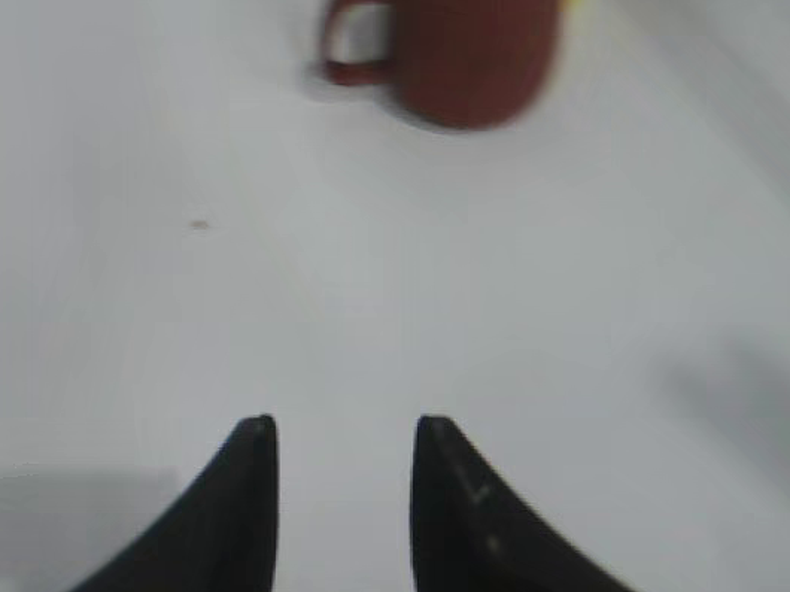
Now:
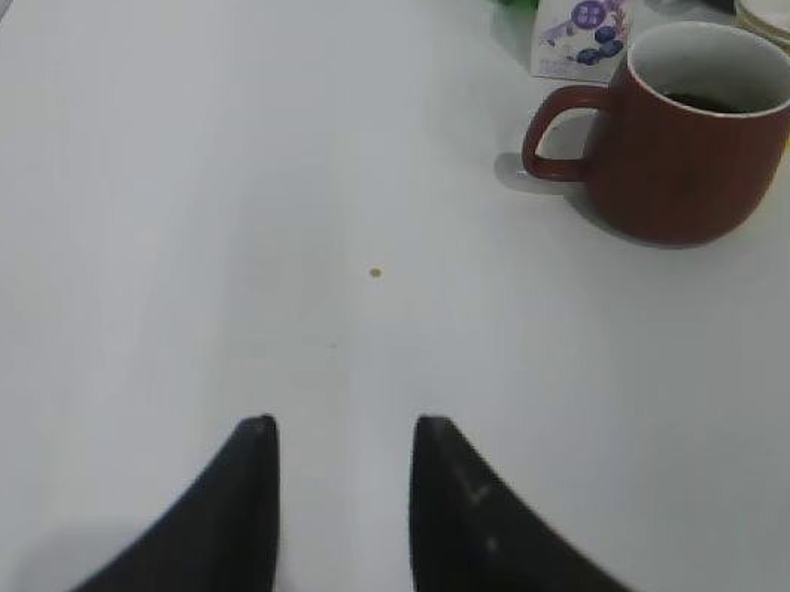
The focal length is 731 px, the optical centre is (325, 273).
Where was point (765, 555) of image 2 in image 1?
[611, 413]
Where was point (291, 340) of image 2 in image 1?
[120, 320]
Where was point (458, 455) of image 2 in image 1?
on the gripper
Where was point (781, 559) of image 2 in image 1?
[626, 413]
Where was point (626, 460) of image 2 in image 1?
[475, 356]
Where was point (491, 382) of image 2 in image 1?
[335, 312]
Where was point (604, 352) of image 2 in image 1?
[436, 254]
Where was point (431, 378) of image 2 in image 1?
[275, 323]
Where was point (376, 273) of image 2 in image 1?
[196, 224]
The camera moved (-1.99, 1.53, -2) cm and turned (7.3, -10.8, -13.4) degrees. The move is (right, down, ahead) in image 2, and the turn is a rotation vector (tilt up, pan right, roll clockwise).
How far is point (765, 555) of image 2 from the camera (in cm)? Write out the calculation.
In image 1: (611, 413)
Lens distortion: small
With the camera's turn undone = (611, 413) rotated by (-7.3, 10.8, 13.4) degrees = (740, 621)
Disparity in y = 621 - 555 = 66 px
Pixels from centre = 621 - 273 = 348 px
Depth = (focal length × move down - pixels from centre × move ahead) / disparity = (731 × 1.53 - 348 × (-2)) / 66 = (1118.43 - (-696)) / 66 = 1814.43 / 66 = 27.5 cm
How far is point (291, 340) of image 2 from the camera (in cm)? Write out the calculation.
In image 1: (120, 320)
Lens distortion: small
With the camera's turn undone = (120, 320) rotated by (-7.3, 10.8, 13.4) degrees = (244, 379)
Disparity in x = 244 - 291 = -47 px
Pixels from centre = 244 - 325 = -81 px
Depth = (focal length × move right - pixels from centre × move ahead) / disparity = (731 × (-1.99) - (-81) × (-2)) / (-47) = (-1454.69 - 162) / (-47) = -1616.69 / (-47) = 34.4 cm
